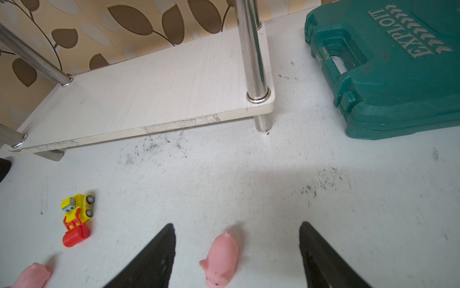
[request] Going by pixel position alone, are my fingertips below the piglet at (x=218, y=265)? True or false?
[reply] False.
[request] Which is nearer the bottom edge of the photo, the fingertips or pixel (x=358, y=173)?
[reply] The fingertips are closer to the bottom edge than pixel (x=358, y=173).
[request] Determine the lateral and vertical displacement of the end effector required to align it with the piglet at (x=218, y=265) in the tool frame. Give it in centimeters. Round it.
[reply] Move 2 centimeters to the left and 9 centimeters down.
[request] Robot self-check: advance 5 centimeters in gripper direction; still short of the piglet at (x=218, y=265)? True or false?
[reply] false
